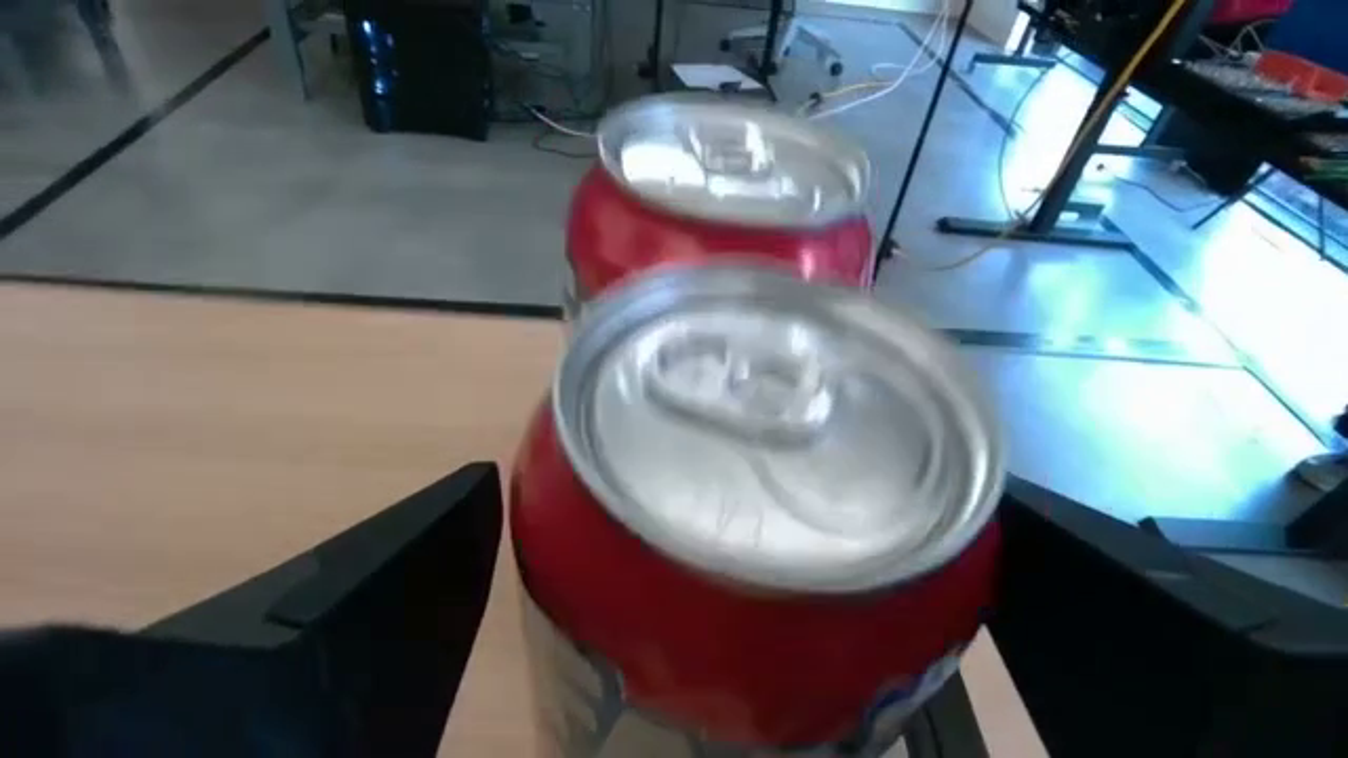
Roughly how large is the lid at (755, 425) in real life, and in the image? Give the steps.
True size ≈ 5.4 cm
Endpoints: (556, 379), (1001, 482)
Size in pixels = sqrt((1001 - 556)^2 + (482 - 379)^2) = 457 px
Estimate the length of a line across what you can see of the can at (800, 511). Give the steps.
True size ≈ 5.7 cm
Endpoints: (510, 511), (993, 511)
Size in pixels = 993 - 510 = 483 px
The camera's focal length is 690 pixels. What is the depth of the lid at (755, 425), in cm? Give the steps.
Distance = focal length * true size / size in pixels = 690 * 5.4 / 457 = 8.2 cm
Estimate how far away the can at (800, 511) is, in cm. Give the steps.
Distance = focal length * true size / size in pixels = 690 * 5.7 / 483 = 8.1 cm
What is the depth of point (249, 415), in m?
0.231
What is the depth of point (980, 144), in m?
3.181
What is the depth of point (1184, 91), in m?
1.539
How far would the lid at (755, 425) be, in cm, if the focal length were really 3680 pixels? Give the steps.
Distance = focal length * true size / size in pixels = 3680 * 5.4 / 457 = 43.5 cm
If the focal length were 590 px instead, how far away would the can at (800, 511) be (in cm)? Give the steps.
Distance = focal length * true size / size in pixels = 590 * 5.7 / 483 = 7.0 cm
